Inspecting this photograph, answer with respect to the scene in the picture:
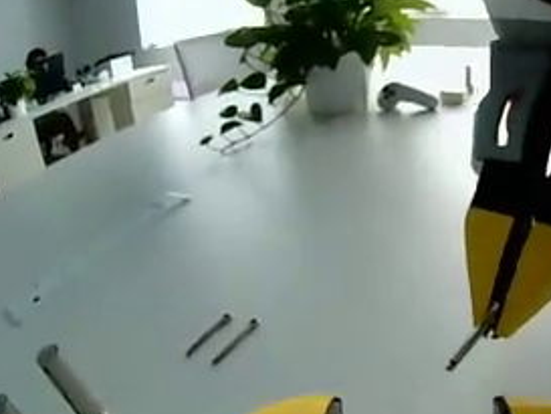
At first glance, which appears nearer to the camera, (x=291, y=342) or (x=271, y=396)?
(x=271, y=396)

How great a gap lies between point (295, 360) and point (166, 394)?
0.10m

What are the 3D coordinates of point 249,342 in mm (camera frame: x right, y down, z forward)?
(-24, 102, 315)

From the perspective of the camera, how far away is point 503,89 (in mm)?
159

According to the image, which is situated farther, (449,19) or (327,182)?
(449,19)

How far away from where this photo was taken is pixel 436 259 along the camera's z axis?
0.36 meters

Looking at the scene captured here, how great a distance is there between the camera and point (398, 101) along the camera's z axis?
819mm

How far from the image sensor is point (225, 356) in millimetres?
306

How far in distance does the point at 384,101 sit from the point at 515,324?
2.471 ft

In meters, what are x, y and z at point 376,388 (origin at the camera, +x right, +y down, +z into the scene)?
(0.059, 0.117, 0.249)

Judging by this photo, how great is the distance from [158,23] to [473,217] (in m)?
4.21

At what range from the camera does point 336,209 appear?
483 millimetres

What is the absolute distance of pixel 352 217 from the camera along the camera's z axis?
1.500 ft

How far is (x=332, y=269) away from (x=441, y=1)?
2296mm

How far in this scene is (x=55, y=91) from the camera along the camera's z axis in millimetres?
3215

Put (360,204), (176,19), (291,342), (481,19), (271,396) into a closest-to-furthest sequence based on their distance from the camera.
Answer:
(271,396) → (291,342) → (360,204) → (481,19) → (176,19)

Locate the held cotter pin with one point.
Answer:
[475,340]

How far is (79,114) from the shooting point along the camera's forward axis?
369.6cm
